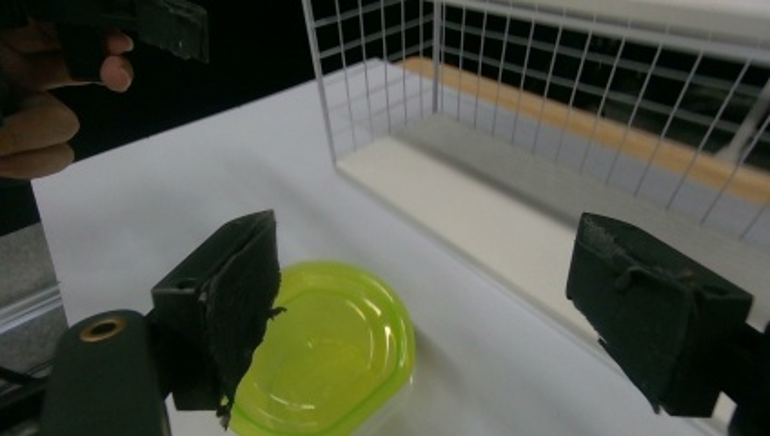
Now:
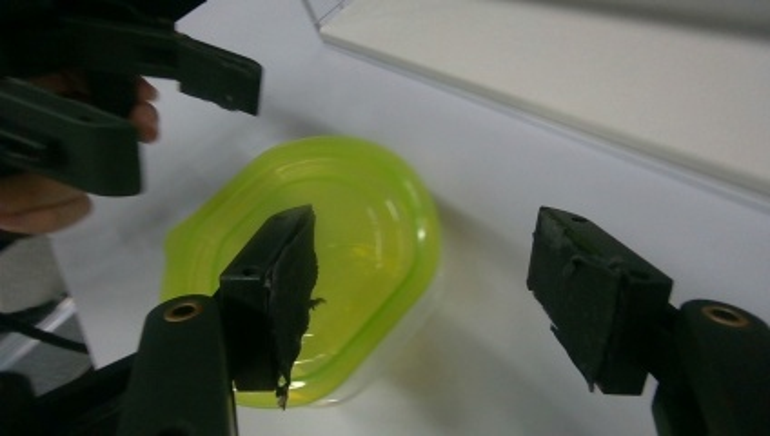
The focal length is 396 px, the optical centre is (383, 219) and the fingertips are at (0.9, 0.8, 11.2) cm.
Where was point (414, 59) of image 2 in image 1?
[406, 208]
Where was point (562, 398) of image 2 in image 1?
out of view
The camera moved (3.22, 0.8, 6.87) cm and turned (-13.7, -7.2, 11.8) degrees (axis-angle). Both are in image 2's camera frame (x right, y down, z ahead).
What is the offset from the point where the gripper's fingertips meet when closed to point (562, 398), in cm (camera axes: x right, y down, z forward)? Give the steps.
Same point in image 1: out of view, so can't triangulate
Depth ≈ 14.6 cm
Right of the camera = (x - centre x) · depth / focal length = (562 - 383) · 14.6 / 396 = 6.6 cm
Down from the camera = (y - centre y) · depth / focal length = (398 - 219) · 14.6 / 396 = 6.6 cm
Offset = (right, down, depth) - fingertips = (6.6, 6.6, 14.6) - (0.9, 0.8, 11.2) = (5.7, 5.8, 3.4) cm
Is that point where the fingertips would close? no
